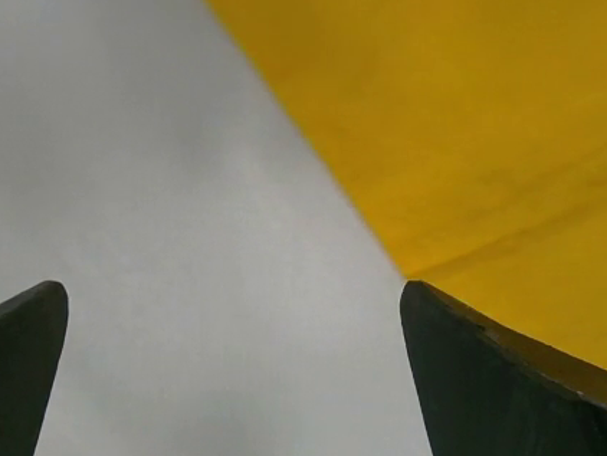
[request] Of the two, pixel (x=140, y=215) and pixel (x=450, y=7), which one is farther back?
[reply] Pixel (x=140, y=215)
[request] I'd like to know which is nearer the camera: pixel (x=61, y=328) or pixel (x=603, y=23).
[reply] Pixel (x=61, y=328)
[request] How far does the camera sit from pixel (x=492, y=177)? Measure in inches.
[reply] 8.9 in
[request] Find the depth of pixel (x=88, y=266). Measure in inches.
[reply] 9.5 in
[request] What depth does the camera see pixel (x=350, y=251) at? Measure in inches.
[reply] 9.3 in
